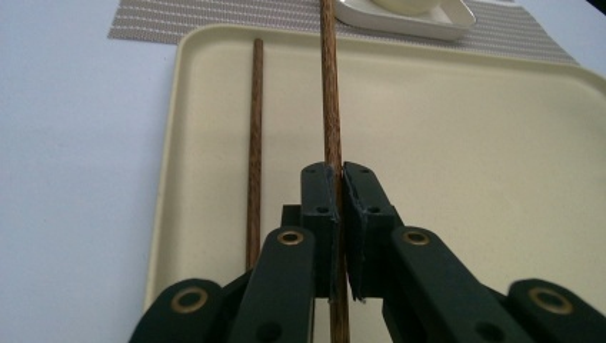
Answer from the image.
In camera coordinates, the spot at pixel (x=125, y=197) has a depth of 13.7 cm.
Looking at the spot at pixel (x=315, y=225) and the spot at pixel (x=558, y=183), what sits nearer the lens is the spot at pixel (x=315, y=225).
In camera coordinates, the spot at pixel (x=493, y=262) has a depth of 15.9 cm.
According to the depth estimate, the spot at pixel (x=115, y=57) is 18.9 cm from the camera.
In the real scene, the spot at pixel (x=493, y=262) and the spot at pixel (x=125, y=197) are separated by 18.2 cm, point to point.
